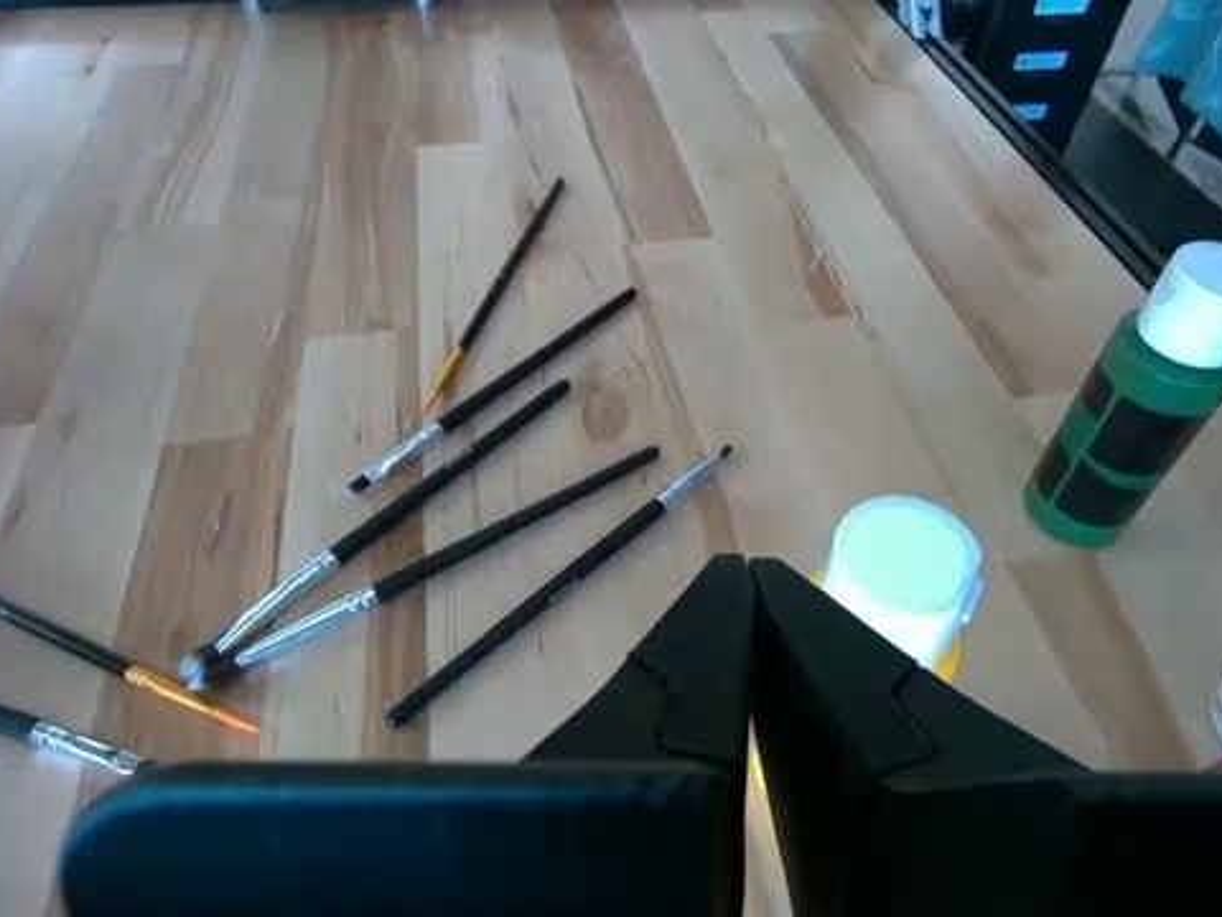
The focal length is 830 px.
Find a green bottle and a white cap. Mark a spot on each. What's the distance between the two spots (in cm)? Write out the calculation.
Green bottle: at (1167, 370), depth ≈ 21.7 cm
White cap: at (1213, 304), depth ≈ 20.3 cm
Difference across the image ≈ 1.5 cm
Depth difference = 21.7 - 20.3 = 1.4 cm
Total distance = √(difference across the image² + depth difference²) = √(1.5² + 1.4²) = 2.1 cm
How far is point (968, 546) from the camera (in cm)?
14.6
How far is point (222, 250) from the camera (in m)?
0.35
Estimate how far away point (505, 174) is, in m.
0.41
